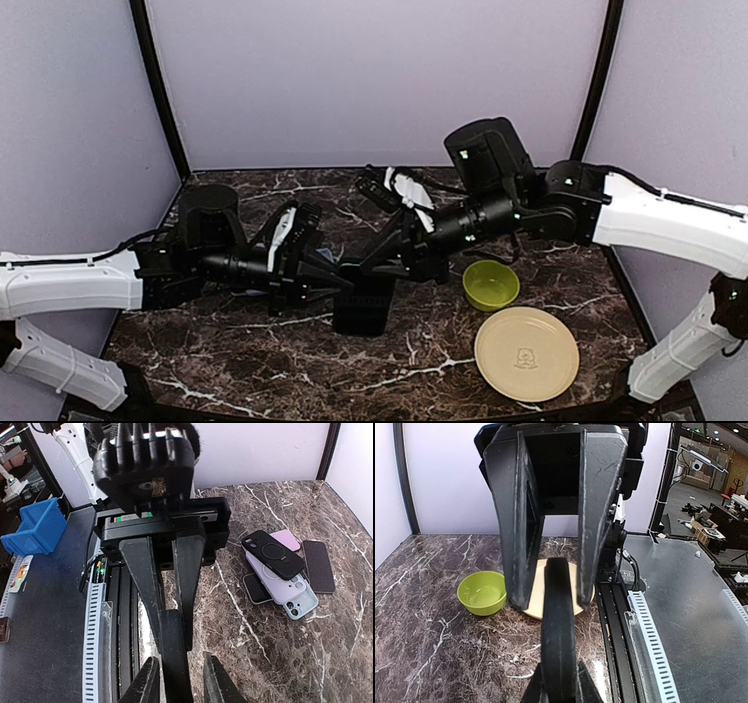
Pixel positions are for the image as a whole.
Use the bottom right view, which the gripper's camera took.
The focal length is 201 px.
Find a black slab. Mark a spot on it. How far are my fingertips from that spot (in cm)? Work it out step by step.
Where the fingertips would meet: at (561, 669), depth ≈ 9.2 cm
Black slab: at (558, 645), depth ≈ 6.3 cm
Forward = object depth - fingertip depth = 6.3 - 9.2 = -2.9 cm
Right of the fingertips ≈ -0.2 cm
Down from the fingertips ≈ -2.7 cm
Straight-line distance = √(forward² + right² + down²) = √((-2.9)² + (-0.2)² + (-2.7)²) = 4.0 cm
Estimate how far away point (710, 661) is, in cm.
31.0
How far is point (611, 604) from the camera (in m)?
0.450
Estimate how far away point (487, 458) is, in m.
0.086
